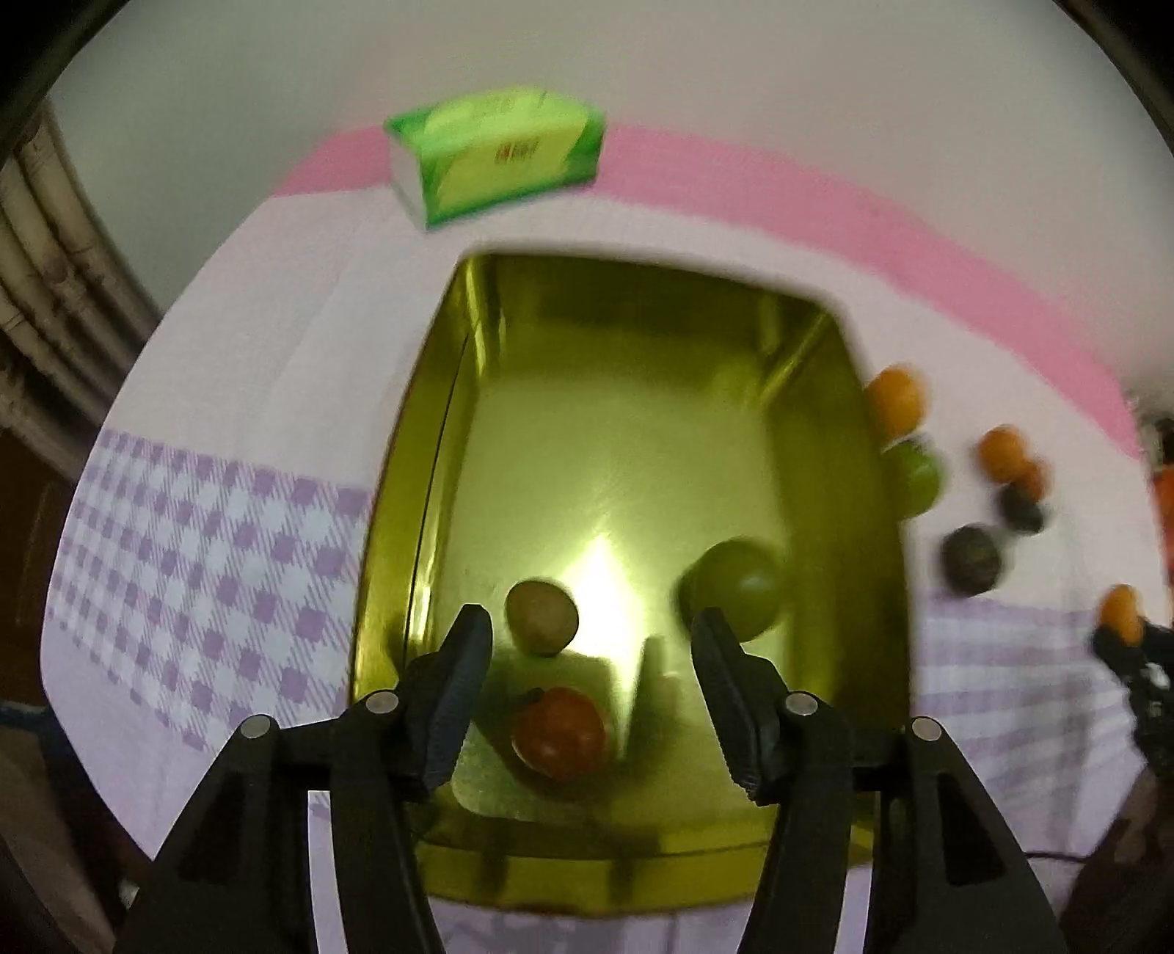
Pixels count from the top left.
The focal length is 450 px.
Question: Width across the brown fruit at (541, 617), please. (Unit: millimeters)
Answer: 24 millimeters

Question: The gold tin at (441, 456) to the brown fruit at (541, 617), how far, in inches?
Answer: 3.1 inches

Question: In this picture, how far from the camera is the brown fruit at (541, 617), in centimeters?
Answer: 14.2 centimeters

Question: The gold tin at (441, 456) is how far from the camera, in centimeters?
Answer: 17.6 centimeters

